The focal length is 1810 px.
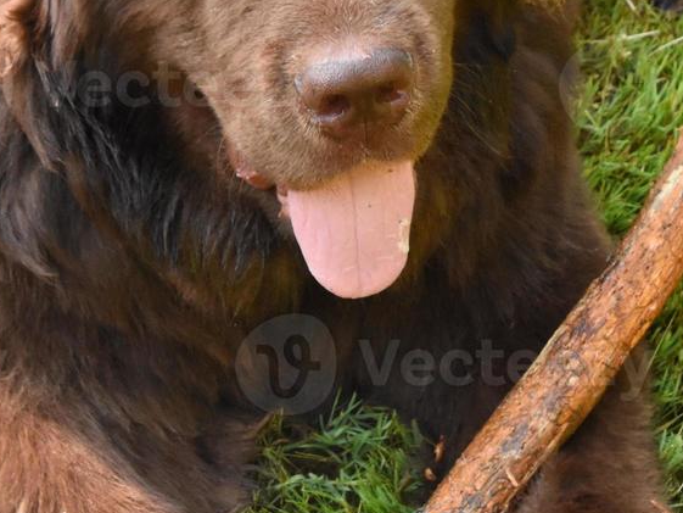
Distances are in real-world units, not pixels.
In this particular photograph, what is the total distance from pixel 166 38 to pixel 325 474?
3.33 feet

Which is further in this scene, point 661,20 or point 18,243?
point 661,20

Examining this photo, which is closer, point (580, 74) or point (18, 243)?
point (18, 243)

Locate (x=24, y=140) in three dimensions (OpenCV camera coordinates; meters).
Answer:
(-0.51, -0.19, 2.90)

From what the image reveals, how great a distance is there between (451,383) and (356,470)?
252 mm

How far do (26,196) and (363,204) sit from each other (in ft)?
1.79

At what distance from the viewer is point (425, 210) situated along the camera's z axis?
10.0 ft

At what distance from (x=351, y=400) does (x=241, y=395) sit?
0.23 meters

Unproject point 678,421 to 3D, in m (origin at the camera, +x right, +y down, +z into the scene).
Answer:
(0.63, 0.30, 3.39)

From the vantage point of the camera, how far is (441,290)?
3.23m

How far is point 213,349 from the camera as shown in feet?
10.4

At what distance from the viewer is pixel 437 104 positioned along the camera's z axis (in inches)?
108

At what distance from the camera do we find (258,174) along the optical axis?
111 inches

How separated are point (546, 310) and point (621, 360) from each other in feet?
0.75

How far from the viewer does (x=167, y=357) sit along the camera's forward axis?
318cm

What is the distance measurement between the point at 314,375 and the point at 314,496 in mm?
221

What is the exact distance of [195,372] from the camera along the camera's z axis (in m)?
3.22

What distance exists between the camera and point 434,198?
10.1 feet

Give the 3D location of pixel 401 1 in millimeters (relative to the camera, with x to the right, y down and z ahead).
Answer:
(88, -377, 2670)

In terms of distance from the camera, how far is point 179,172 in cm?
294
